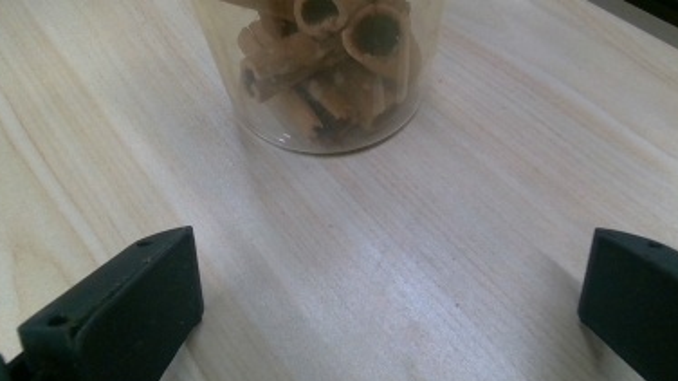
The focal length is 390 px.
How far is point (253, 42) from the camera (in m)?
0.091
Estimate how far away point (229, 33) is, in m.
0.091
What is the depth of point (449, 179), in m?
0.114
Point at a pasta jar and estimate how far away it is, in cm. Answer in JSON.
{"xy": [321, 60], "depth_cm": 9.4}
